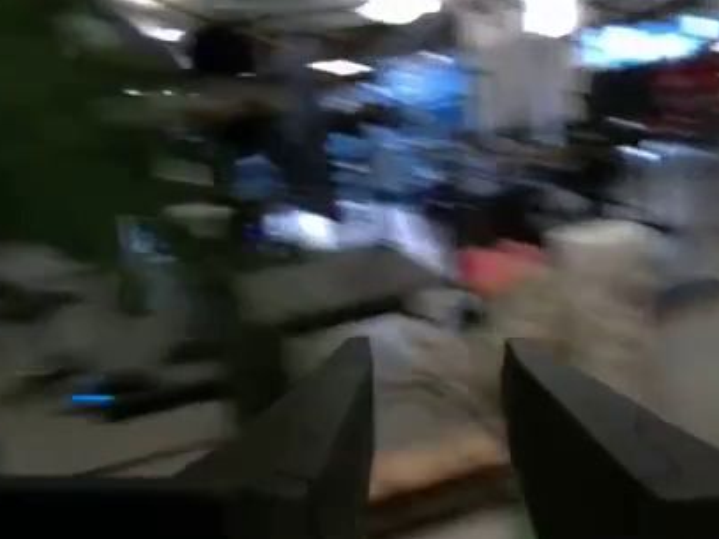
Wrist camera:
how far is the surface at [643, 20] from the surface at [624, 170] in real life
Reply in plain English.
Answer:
Straight-line distance, the surface at [624, 170] to the surface at [643, 20]: 110.9 cm.
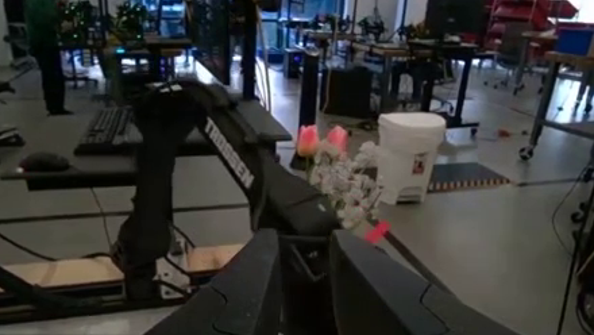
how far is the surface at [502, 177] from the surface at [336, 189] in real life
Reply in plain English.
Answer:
Straight-line distance, the surface at [336, 189] to the surface at [502, 177]: 373.6 cm.
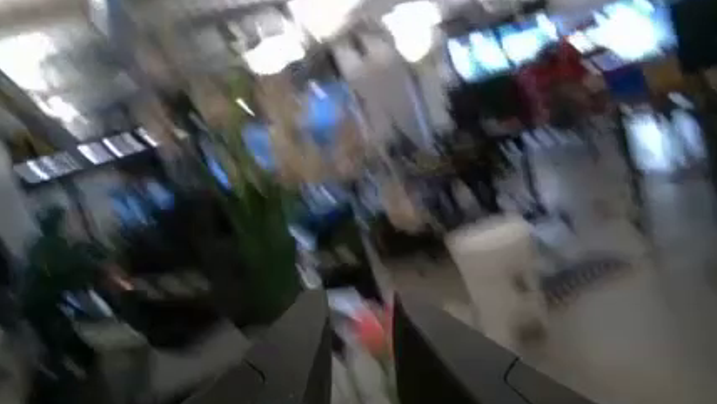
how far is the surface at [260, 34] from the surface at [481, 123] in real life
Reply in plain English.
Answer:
Straight-line distance, the surface at [481, 123] to the surface at [260, 34]: 213.6 cm.
